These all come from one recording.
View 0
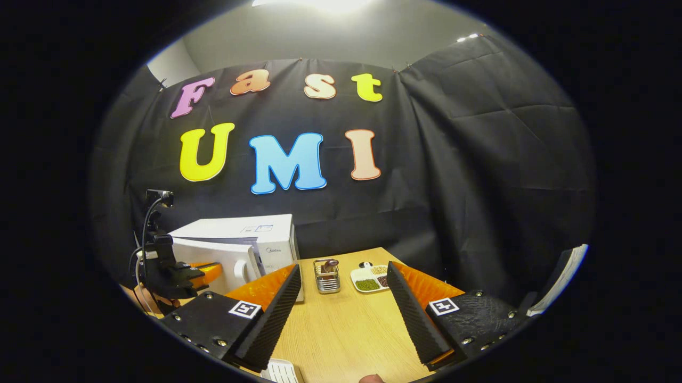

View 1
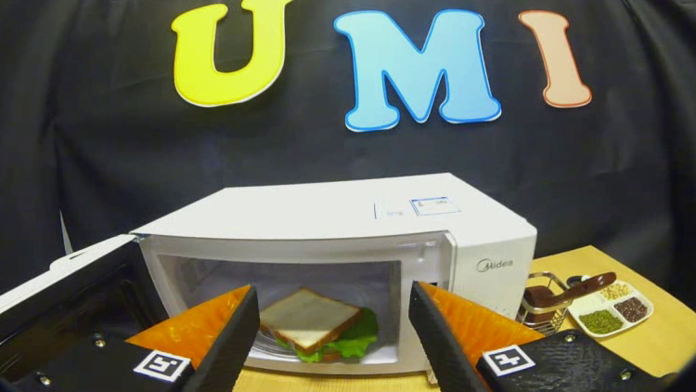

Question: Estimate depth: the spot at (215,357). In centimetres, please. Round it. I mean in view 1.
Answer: 8 centimeters

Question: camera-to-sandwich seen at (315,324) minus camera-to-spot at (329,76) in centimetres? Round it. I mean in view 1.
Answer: -24 centimeters

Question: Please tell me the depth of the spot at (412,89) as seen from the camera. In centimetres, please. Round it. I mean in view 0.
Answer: 85 centimeters

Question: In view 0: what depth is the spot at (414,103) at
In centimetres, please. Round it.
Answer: 87 centimeters

